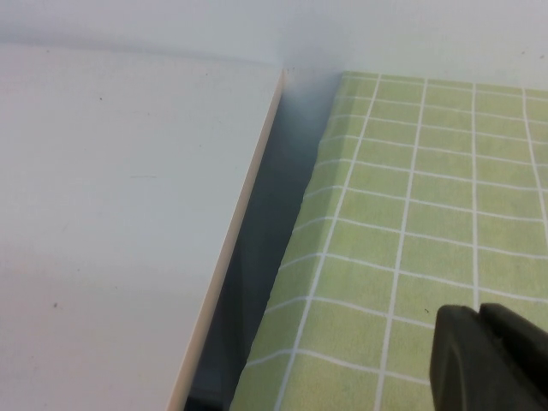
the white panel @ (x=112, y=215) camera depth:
14.4 inches
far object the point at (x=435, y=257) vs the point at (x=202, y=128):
the point at (x=202, y=128)
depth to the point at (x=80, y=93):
19.6 inches
